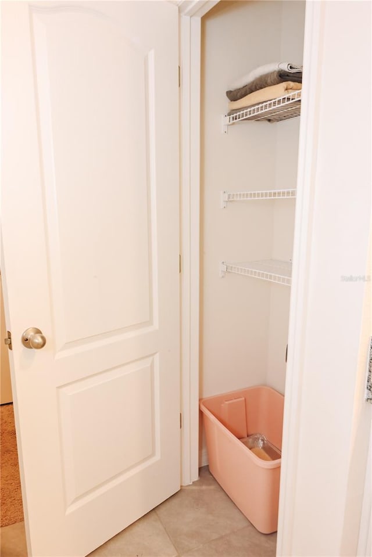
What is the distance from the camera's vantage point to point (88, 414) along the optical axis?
1.40 meters

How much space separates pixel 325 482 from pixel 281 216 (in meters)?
1.25

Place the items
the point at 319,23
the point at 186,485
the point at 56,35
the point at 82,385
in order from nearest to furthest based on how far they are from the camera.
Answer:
the point at 319,23, the point at 56,35, the point at 82,385, the point at 186,485

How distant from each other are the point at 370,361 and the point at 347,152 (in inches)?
19.3

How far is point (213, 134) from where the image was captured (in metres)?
1.73

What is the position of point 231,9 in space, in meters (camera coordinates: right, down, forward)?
(0.20, -1.20, 1.69)

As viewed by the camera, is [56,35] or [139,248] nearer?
[56,35]

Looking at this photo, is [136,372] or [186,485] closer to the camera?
[136,372]

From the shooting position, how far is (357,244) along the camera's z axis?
86cm

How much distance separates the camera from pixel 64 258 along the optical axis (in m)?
1.27

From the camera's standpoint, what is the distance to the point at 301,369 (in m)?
1.05

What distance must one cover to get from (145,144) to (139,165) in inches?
3.4

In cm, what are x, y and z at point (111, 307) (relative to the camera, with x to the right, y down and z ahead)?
(-28, 11, 142)

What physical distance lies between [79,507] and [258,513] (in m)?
0.73

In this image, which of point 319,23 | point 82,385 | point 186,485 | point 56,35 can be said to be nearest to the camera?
point 319,23

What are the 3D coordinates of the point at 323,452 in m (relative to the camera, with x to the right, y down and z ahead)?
(0.37, 0.46, 1.00)

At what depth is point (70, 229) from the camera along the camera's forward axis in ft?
4.16

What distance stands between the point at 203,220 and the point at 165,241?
0.31 meters

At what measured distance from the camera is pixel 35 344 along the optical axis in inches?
47.2

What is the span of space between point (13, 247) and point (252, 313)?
4.12ft

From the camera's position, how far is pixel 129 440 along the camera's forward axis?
1553mm

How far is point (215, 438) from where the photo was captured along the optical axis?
1801 mm

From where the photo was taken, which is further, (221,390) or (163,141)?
(221,390)
